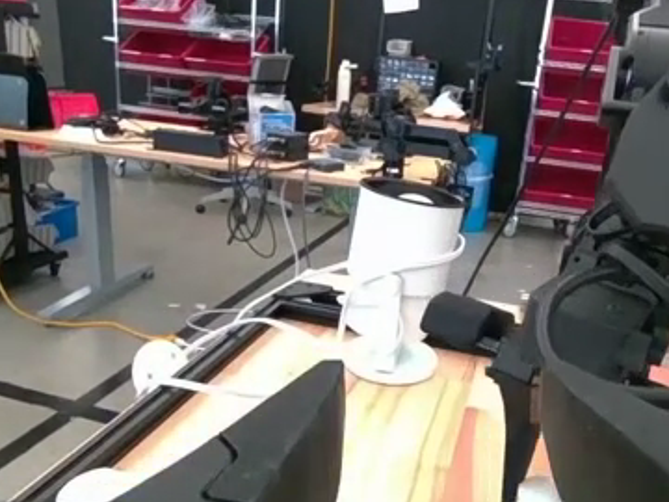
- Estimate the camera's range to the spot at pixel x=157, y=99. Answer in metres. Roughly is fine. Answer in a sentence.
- The depth of the spot at pixel x=157, y=99 is 4.91 m.
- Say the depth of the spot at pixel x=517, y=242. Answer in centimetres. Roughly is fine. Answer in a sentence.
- From the viewpoint of this photo, the spot at pixel x=517, y=242 is 412 cm away.
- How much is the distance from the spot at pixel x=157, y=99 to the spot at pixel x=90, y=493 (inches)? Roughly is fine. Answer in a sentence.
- In the real scene, the spot at pixel x=157, y=99 and the spot at pixel x=90, y=493 are separated by 191 in, point to point.
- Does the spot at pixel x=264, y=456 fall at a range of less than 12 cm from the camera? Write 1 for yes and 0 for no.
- 1
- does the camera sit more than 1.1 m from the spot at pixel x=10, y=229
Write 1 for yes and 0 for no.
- 1
